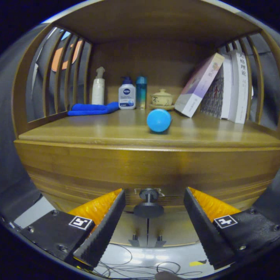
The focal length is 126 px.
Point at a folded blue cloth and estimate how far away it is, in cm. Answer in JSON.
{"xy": [91, 109], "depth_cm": 31.2}
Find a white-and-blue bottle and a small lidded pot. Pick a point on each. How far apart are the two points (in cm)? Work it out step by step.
White-and-blue bottle: at (127, 95), depth ≈ 38.9 cm
Small lidded pot: at (161, 98), depth ≈ 37.2 cm
Difference in the image plane ≈ 11.8 cm
Depth difference = 38.9 − 37.2 = 1.7 cm
Distance = √(difference in the image plane² + depth difference²) = √(11.8² + 1.7²) = 11.9 cm
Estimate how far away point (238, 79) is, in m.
0.24
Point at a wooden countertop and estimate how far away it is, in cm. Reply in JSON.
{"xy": [97, 132], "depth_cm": 15.5}
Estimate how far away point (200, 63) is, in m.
0.35
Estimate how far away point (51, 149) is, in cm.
12.6
